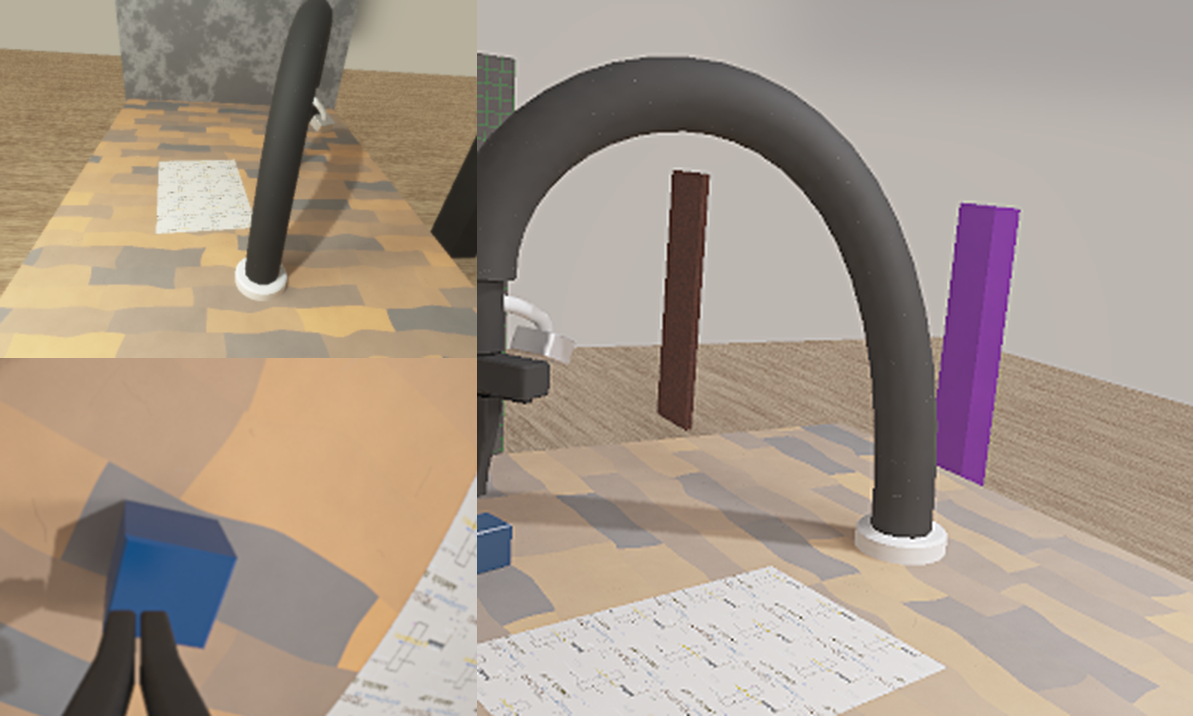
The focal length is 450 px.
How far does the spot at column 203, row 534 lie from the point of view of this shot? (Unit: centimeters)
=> Approximately 15.6 cm.
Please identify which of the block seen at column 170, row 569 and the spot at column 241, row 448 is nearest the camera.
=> Looks like the block seen at column 170, row 569.
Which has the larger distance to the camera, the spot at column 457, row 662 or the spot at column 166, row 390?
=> The spot at column 457, row 662 is the more distant one.
